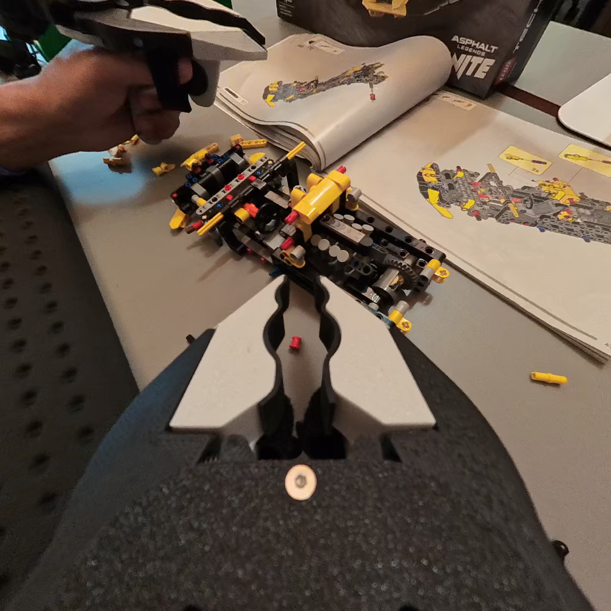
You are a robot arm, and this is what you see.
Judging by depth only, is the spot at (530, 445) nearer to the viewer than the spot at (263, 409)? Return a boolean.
False

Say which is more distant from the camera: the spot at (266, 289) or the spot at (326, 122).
spot at (326, 122)

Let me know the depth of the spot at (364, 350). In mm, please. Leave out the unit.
86

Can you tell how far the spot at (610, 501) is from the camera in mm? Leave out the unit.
132

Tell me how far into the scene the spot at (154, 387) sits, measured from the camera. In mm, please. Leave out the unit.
73

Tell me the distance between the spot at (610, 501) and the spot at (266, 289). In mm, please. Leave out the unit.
206

